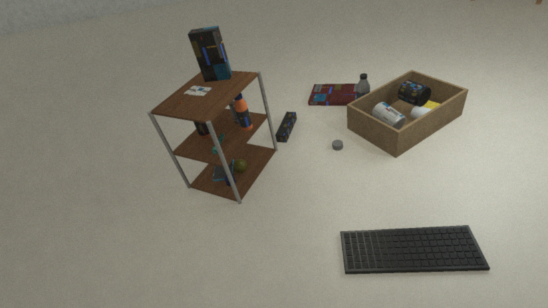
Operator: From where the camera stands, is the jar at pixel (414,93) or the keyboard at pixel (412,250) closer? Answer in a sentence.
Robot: Pretty sure it's the keyboard.
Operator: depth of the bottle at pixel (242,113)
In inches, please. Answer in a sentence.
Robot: It's about 40.9 inches away.
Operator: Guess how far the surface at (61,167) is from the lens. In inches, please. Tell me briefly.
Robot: Somewhere near 57.3 inches.
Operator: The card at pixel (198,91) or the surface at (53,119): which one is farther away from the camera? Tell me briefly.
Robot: the surface at (53,119)
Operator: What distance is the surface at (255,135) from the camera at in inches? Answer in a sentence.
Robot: It's 53.7 inches away.
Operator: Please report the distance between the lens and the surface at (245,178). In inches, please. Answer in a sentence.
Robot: Its depth is about 45.5 inches.
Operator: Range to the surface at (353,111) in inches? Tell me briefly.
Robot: Maybe 47.1 inches.
